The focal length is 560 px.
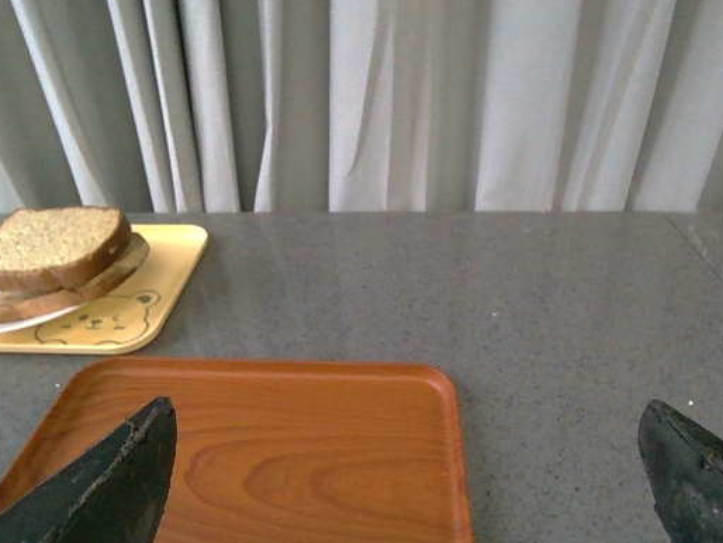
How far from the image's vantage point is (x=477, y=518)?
34.5cm

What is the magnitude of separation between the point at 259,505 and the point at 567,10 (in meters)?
0.53

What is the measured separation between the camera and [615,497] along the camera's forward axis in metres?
0.36

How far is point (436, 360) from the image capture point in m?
0.47

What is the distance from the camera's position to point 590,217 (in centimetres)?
69.9

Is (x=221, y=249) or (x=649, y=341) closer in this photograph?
(x=649, y=341)

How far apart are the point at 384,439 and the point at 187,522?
14.2 cm

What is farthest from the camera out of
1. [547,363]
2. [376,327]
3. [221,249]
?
[221,249]

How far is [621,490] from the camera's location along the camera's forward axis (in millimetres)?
362

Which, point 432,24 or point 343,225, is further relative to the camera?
point 343,225

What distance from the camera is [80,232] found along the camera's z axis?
20.85 inches

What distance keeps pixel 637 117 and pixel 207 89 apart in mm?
476

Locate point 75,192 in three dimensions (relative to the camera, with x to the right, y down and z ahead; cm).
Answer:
(-37.8, -10.5, 74.0)

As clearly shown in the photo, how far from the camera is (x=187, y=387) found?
0.45 m

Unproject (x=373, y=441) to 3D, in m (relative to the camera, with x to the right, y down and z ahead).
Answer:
(0.009, 0.122, 0.397)

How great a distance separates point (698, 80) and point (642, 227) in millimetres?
169

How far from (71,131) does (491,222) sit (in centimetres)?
51.8

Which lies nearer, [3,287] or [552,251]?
[3,287]

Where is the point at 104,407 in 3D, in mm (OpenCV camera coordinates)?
(-201, 106, 432)

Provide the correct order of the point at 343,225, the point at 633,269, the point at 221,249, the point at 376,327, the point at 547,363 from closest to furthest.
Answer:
the point at 547,363 → the point at 376,327 → the point at 633,269 → the point at 221,249 → the point at 343,225

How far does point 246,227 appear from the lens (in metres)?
0.69

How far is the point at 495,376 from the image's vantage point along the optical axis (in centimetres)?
45.4

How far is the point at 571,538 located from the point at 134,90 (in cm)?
61.3
